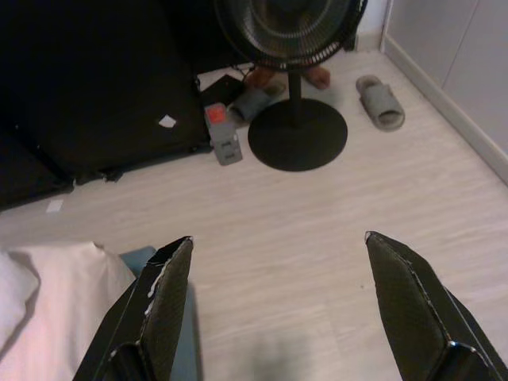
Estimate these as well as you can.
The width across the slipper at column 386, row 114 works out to 4 inches.
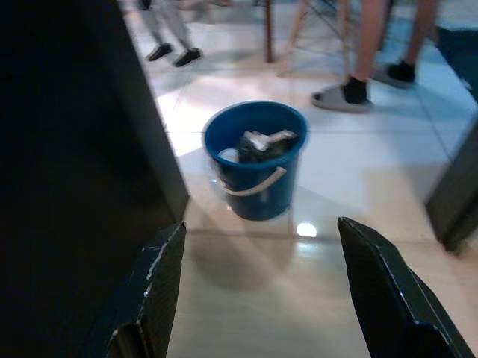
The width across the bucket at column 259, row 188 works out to 10 inches.
